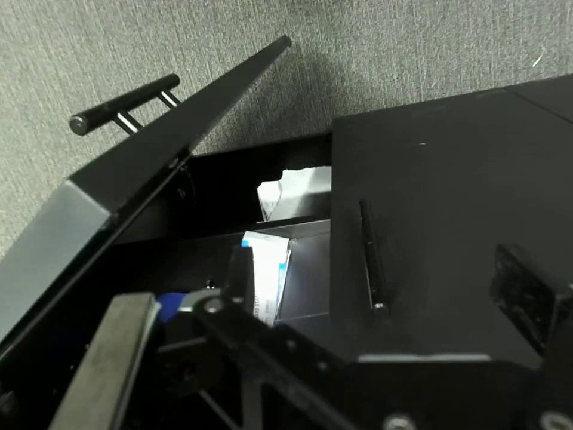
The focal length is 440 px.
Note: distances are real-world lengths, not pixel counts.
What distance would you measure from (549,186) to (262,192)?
573 mm

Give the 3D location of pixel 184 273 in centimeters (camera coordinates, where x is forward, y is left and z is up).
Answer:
(58.4, 13.5, -7.8)

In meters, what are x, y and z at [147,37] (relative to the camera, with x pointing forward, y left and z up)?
(0.969, 0.303, 0.388)

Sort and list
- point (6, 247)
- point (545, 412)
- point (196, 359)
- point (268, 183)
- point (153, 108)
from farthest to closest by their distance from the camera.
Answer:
point (6, 247)
point (153, 108)
point (268, 183)
point (196, 359)
point (545, 412)

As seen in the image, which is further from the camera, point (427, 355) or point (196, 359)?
point (427, 355)

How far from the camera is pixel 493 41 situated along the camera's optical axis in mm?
877

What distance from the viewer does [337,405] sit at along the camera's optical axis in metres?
0.072

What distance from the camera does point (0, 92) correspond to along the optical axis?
1.062m

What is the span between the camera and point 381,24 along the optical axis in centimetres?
89.6

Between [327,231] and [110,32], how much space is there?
75.1 cm

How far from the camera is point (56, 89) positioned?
41.03 inches

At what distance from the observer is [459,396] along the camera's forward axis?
0.085 meters

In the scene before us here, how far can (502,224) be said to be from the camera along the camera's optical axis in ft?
1.259

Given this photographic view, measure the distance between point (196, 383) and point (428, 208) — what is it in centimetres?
37.2

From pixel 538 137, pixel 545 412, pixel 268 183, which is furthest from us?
pixel 268 183

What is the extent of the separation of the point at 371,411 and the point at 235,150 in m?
0.812

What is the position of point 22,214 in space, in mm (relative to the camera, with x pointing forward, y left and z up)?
(1196, 707, 2)

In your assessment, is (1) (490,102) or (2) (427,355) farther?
(1) (490,102)

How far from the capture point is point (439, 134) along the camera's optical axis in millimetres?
638

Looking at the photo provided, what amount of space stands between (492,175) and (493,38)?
0.539m

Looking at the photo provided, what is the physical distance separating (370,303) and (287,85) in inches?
29.10

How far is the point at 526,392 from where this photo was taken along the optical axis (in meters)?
0.079
